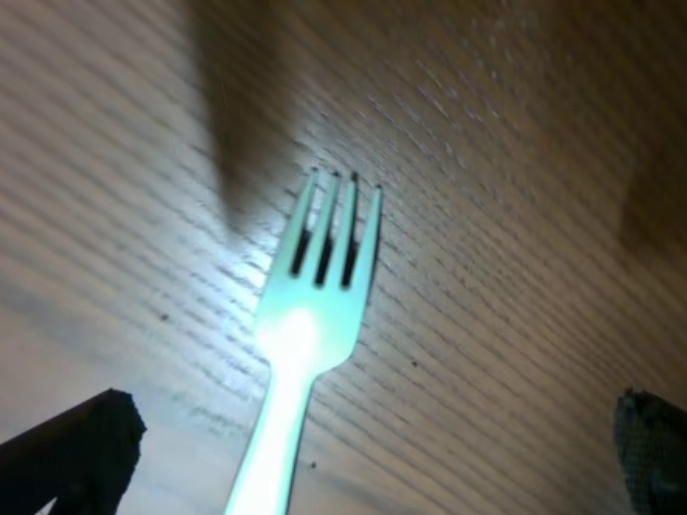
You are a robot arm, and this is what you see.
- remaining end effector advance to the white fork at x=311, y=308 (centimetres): 3.3
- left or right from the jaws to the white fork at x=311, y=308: left
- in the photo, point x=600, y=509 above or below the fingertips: below
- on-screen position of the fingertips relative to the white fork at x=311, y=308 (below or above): below
